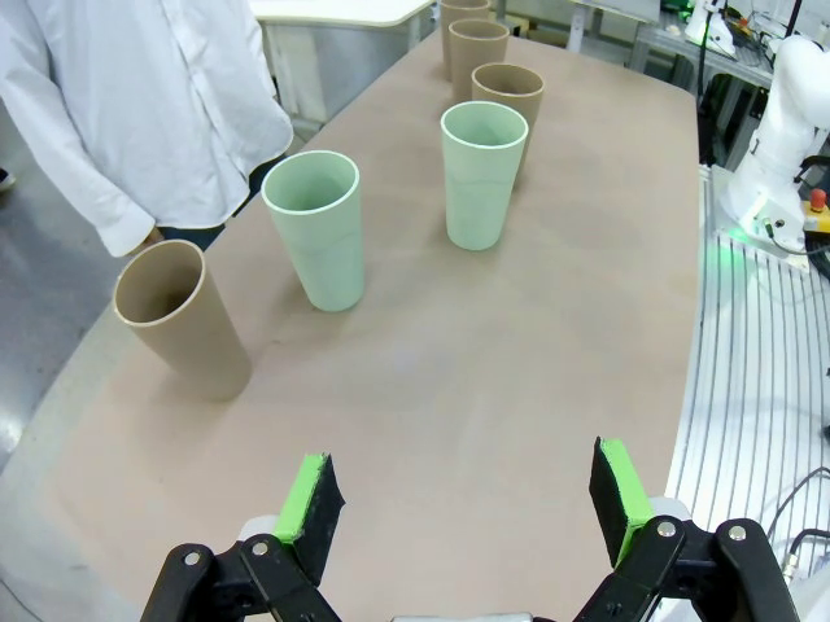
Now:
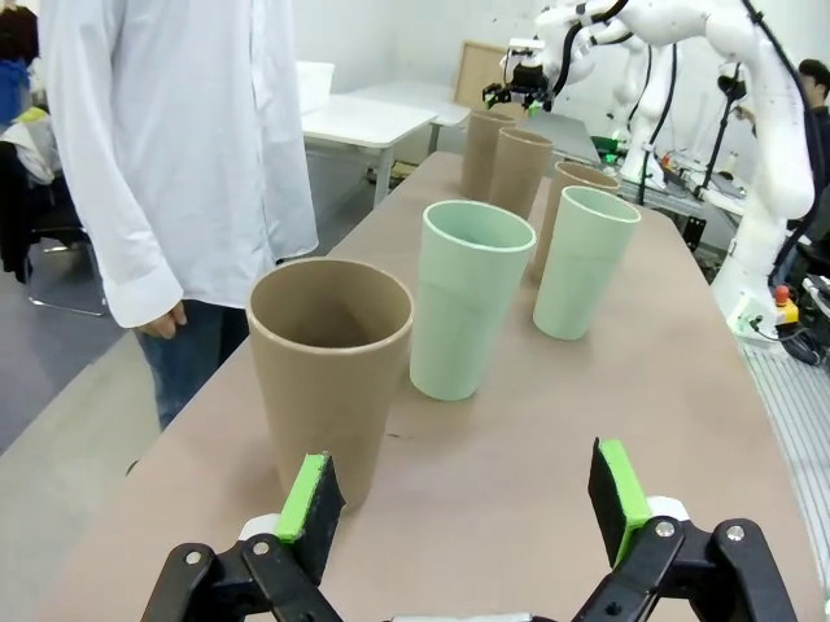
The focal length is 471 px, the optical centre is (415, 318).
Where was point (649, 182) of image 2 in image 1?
[713, 45]
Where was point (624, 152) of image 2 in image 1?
[692, 10]
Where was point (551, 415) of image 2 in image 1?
[416, 329]
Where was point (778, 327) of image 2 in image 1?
[808, 234]
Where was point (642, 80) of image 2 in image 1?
out of view
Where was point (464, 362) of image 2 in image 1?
[326, 286]
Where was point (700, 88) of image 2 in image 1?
out of view
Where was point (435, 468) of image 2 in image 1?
[298, 370]
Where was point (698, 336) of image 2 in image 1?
[644, 249]
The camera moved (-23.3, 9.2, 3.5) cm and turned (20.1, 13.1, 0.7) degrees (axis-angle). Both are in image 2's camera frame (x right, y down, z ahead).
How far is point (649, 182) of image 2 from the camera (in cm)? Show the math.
In image 1: (713, 45)
Lens distortion: too large to triangulate
Estimated depth ≈ 187.0 cm
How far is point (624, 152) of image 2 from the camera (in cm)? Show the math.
In image 1: (692, 10)
Lens distortion: too large to triangulate
Estimated depth ≈ 217.8 cm
